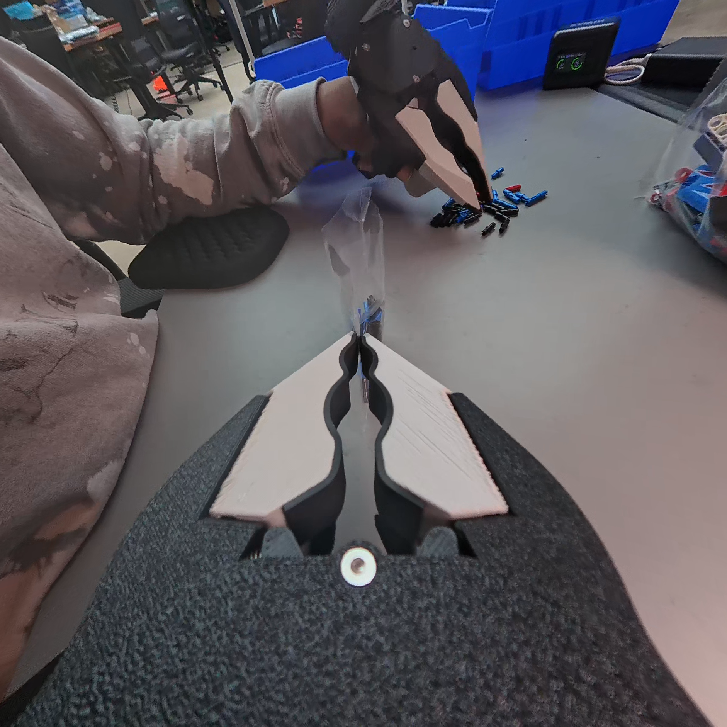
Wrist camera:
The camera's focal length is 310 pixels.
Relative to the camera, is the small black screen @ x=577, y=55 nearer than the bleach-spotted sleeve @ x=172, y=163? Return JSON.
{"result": false}
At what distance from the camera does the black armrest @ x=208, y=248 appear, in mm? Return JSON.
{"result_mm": 336}
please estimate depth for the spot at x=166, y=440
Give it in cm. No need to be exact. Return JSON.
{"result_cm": 22}
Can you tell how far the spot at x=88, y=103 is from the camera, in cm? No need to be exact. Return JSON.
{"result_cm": 29}
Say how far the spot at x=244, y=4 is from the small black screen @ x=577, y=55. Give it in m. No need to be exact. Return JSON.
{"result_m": 2.85}
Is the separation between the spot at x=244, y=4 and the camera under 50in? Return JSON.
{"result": false}
